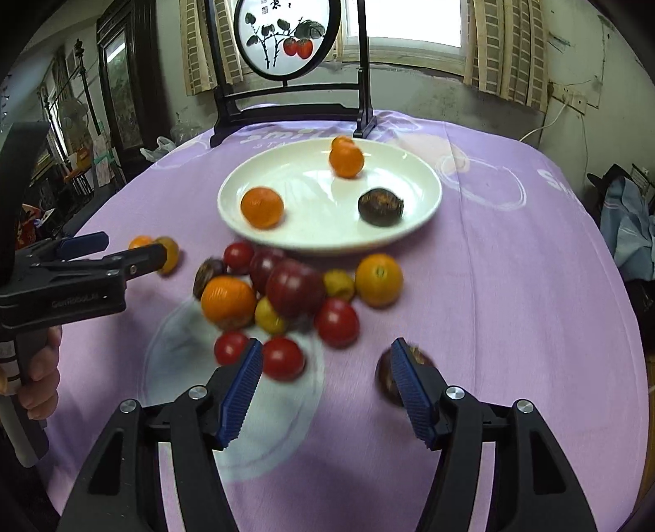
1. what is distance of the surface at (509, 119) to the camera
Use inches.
28.5 in.
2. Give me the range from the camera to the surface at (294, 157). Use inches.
14.1 in.
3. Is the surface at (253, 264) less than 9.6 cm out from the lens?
No.
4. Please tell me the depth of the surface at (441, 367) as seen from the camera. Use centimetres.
15.6 cm.
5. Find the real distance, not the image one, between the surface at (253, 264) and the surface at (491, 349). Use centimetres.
19.5 cm.
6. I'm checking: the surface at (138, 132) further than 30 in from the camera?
Yes.
